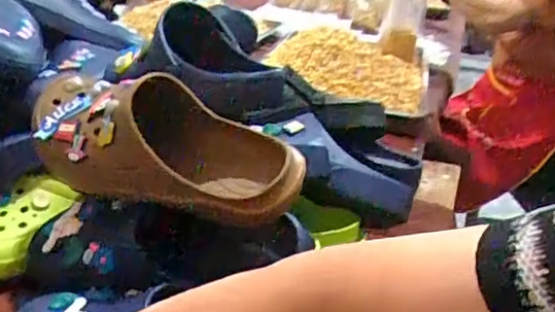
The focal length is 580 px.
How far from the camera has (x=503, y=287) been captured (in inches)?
10.22

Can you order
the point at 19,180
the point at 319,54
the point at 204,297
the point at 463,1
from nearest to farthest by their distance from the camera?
the point at 204,297 < the point at 19,180 < the point at 319,54 < the point at 463,1

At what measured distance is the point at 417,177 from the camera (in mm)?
982

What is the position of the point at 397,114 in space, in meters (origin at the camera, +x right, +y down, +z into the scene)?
(0.238, -0.081, 1.146)

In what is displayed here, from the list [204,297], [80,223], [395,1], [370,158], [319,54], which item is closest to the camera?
[204,297]

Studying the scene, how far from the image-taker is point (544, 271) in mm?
252

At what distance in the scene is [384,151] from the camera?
39.98 inches

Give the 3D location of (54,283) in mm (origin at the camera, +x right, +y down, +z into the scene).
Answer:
(-223, 128, 580)

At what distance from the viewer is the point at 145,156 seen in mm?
509

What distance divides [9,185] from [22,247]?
0.094 m

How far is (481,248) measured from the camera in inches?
10.83

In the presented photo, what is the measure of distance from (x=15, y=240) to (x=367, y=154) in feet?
1.798

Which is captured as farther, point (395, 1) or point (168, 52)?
point (395, 1)

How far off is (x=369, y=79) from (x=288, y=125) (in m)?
0.520

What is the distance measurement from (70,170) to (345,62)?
2.498ft

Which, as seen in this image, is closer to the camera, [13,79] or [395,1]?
[13,79]

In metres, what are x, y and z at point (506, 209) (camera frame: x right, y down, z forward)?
(0.568, 0.133, 1.442)

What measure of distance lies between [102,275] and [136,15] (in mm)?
1097

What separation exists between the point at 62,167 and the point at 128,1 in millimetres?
1314

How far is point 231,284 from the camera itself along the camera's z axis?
33.3 cm

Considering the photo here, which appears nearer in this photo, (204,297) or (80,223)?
(204,297)

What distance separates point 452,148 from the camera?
1.313 metres

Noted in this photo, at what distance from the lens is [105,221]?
61.8 cm
